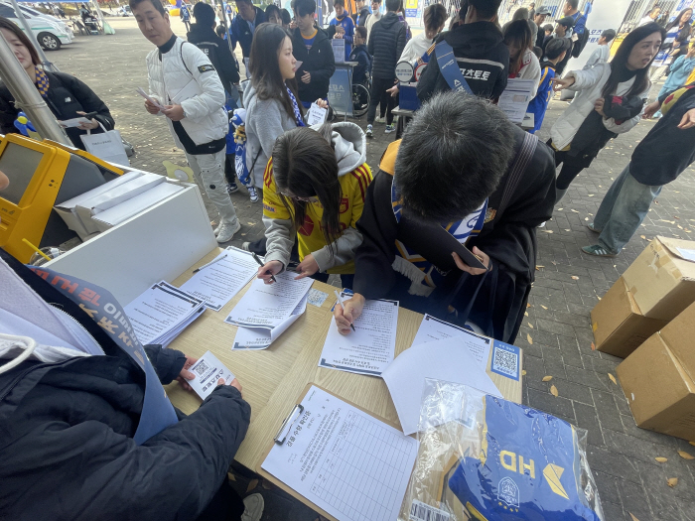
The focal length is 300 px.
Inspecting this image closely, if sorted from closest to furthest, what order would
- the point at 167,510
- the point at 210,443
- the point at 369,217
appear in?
the point at 167,510
the point at 210,443
the point at 369,217

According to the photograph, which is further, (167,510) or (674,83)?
(674,83)

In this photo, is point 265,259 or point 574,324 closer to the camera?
point 265,259

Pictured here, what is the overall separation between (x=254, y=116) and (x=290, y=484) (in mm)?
2406

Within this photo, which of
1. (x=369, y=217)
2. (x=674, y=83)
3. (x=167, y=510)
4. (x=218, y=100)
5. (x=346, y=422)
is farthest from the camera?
(x=674, y=83)

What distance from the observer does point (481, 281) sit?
1326mm

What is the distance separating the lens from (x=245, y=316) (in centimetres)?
134

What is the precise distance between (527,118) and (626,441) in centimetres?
315

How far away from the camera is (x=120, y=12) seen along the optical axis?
91.8 feet

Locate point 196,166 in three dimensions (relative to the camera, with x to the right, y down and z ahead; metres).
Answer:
(-1.51, -0.94, 3.00)

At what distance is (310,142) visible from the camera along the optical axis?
1.28 metres

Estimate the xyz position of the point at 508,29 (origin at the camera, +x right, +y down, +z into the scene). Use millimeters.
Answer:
(1546, -2217, 2879)

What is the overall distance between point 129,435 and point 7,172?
1330mm

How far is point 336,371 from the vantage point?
1.12 m

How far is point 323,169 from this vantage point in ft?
4.25

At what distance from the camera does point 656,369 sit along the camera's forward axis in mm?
1838

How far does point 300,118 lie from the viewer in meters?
2.59

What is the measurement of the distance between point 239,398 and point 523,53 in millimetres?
3701

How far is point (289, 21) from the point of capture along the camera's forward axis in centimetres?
535

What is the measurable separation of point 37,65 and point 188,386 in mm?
3252

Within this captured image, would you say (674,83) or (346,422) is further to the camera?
(674,83)

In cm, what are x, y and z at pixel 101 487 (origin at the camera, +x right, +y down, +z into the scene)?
(-49, 45, 60)

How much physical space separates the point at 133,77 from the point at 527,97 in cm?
1105
